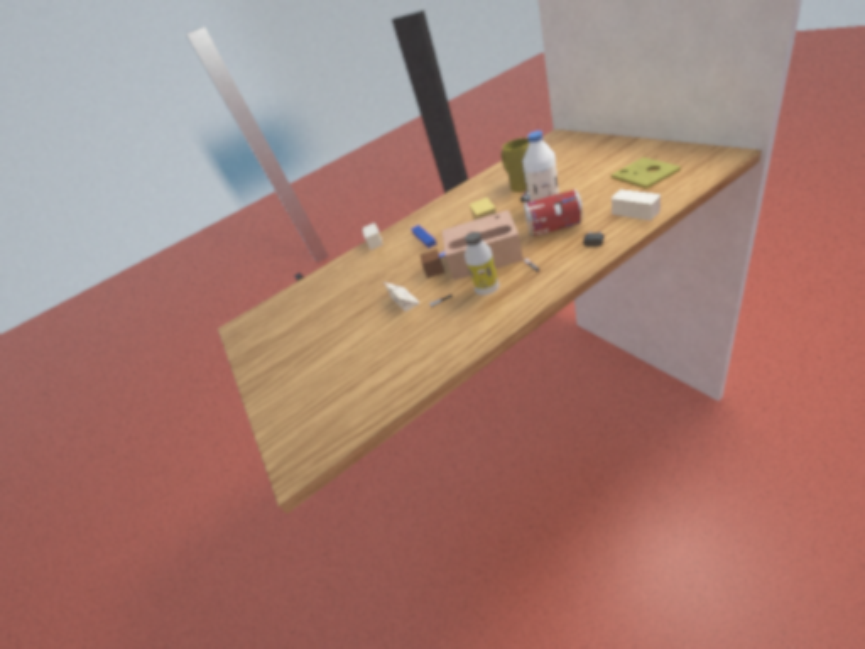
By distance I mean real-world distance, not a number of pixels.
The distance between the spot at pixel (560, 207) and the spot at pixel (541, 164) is 11.7 centimetres.
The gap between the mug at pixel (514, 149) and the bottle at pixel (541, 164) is 7.8 centimetres.
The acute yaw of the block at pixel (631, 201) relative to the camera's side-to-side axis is 49°.
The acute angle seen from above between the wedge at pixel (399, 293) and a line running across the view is 61°.
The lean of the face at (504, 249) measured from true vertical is 1°.
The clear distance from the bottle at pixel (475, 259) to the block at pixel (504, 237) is 3.1 centimetres.
